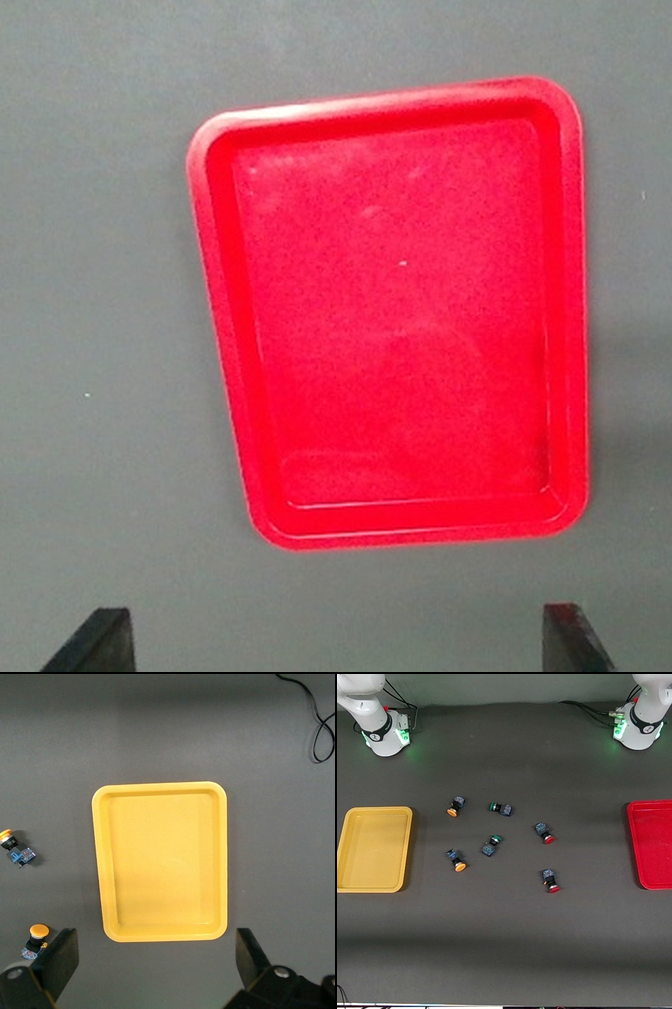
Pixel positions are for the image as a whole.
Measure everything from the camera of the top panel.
### how much further does the gripper need to advance to be level with the red tray at (398, 308)
Report lengths in centimeters.
36.6 cm.

### In the wrist cam view, is the red tray at (398, 308) up or down from where the gripper points, and by how much? Report lengths in centimeters.
Up by 8.9 cm.

### Exercise: find the lateral displacement from the fingertips to the red tray at (398, 308). Report lengths in centimeters.
Right by 2.0 cm.

